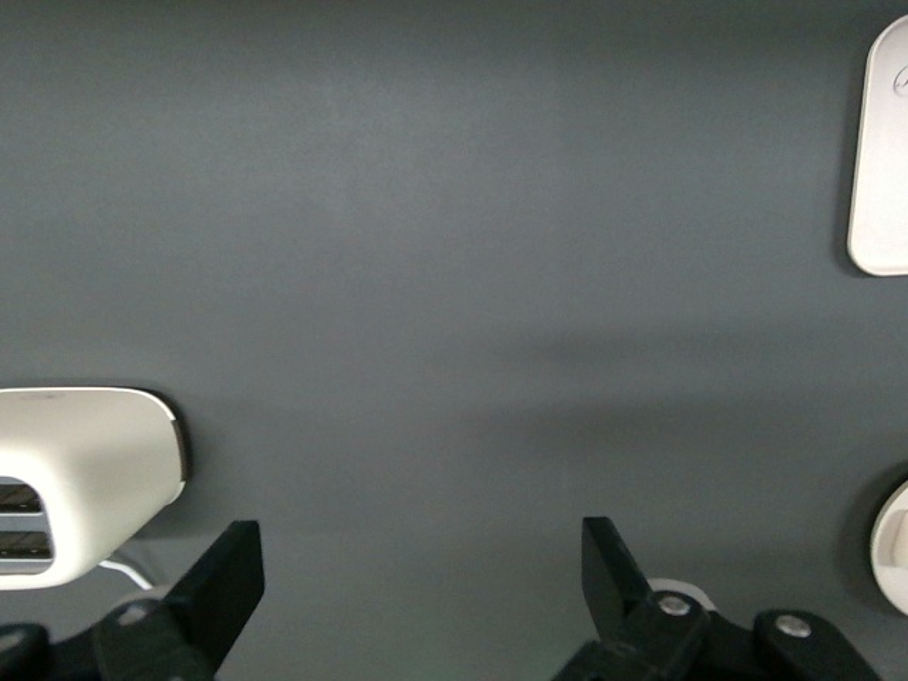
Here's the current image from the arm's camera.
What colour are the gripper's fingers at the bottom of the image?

The gripper's fingers are black.

how far ahead of the gripper tips is the white toaster at pixel column 84, row 474 along its axis
Tell me briefly.

Looks like 0.273 meters.

Looking down from my wrist, is the white toaster at pixel column 84, row 474 off to my left? Yes or no?

yes

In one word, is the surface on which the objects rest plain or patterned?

Plain

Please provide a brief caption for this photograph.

A robot's black gripper fingers extend over a plain surface with a few household objects near its edges.

